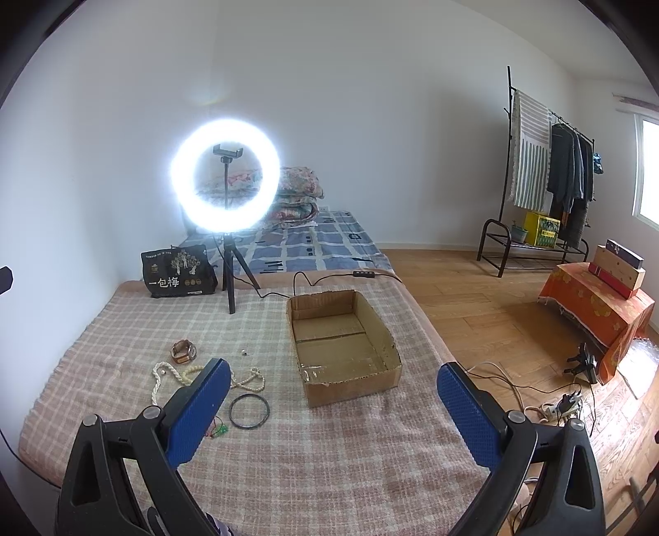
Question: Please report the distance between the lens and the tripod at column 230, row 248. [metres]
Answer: 0.614 m.

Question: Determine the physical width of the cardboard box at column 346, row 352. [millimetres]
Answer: 187 mm.

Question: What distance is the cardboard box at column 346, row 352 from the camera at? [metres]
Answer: 0.492 m.

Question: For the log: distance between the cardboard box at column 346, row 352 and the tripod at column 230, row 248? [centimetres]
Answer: 39.1 cm.

